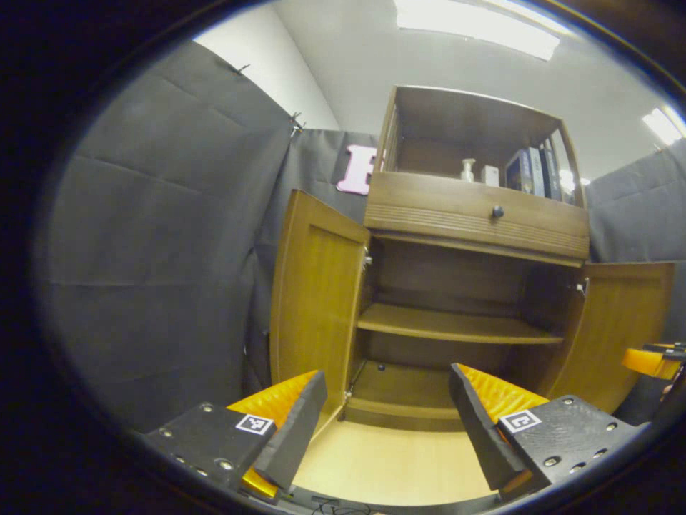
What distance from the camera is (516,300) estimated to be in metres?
0.684

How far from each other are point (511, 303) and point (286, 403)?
904 mm

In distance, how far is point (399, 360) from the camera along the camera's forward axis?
81.0 cm

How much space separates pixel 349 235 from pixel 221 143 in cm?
88.4

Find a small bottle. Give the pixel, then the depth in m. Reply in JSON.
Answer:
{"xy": [469, 170], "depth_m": 0.655}

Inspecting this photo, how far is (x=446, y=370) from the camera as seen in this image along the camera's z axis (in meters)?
0.751

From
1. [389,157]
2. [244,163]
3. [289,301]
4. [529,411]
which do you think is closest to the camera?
[529,411]

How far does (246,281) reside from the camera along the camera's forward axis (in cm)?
96.9

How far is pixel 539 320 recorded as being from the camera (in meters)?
0.498

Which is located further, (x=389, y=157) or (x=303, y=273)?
(x=389, y=157)

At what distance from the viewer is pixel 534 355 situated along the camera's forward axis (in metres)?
0.462

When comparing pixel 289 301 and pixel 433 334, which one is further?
pixel 433 334

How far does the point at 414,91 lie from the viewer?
54.7cm

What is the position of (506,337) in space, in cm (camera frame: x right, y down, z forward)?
(38.4, 22.3, 41.5)

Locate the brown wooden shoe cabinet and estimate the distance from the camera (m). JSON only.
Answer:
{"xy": [474, 214], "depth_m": 0.431}

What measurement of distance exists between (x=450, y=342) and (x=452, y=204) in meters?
0.618

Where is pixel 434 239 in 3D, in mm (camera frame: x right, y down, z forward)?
(194, -45, 459)

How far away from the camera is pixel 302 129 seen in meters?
1.248

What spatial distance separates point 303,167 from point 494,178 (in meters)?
0.964
